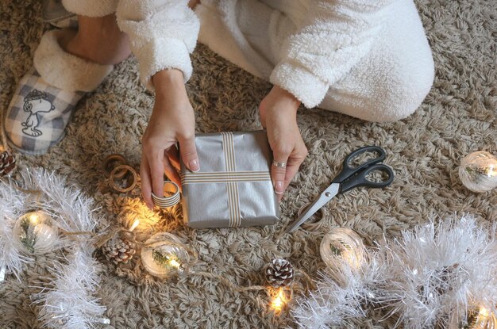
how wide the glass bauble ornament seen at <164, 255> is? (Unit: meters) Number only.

0.073

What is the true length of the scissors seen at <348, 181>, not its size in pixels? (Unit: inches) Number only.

7.7

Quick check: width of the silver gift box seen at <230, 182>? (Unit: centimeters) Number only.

15.0

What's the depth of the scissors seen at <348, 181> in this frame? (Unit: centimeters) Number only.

126.8

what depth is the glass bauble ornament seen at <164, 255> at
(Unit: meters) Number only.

1.197

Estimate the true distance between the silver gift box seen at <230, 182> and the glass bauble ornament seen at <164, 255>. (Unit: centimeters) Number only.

14.6

